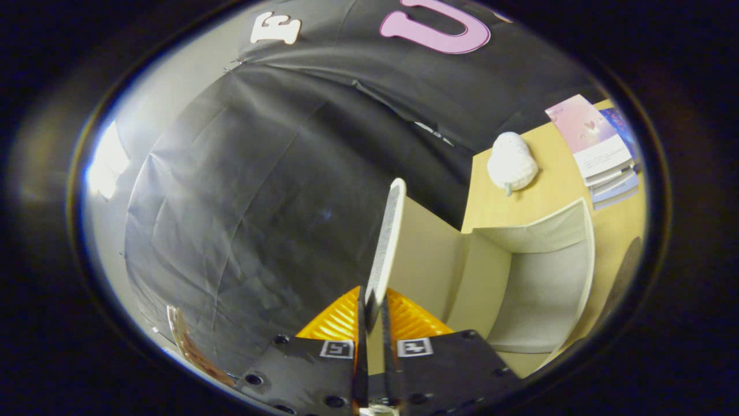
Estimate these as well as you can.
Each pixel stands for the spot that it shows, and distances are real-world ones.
Query: Now find how far point [312, 102] is from point [317, 307].
Result: Just about 82.4 cm.
Query: Find the distance between point [379, 180] and the camera.
Result: I'd say 62.0 cm.
Query: Camera distance of point [284, 321]?
Result: I'd say 43.3 cm.
Query: From this vantage point, how far off is point [312, 102]?
Result: 58.4 cm or so.
Query: how far is point [379, 180] from point [320, 130] in real life
Result: ~28.7 cm
Query: Of point [472, 150] and point [492, 238], which one is farther from the camera?
Result: Point [472, 150] is deeper.
